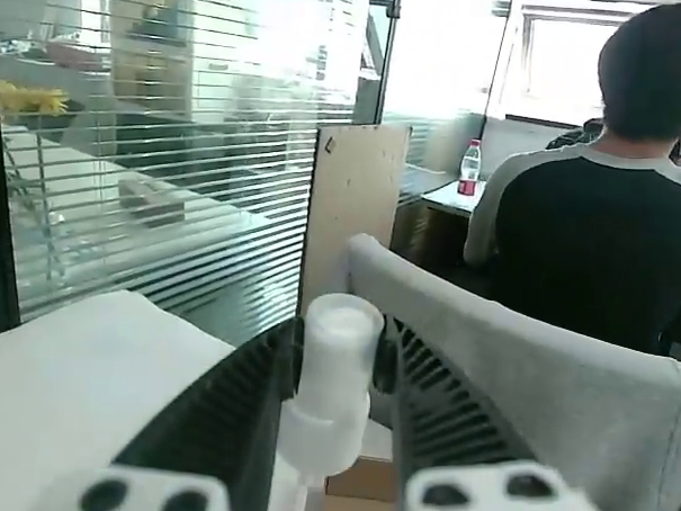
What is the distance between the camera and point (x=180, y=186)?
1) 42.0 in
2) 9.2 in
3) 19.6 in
1
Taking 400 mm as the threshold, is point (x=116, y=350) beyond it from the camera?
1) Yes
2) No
1
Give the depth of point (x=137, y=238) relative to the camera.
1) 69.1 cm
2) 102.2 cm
2
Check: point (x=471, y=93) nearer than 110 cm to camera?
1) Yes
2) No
2
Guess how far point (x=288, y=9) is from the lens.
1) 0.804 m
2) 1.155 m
2
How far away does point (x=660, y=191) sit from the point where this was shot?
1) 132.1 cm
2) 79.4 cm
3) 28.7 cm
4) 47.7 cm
2
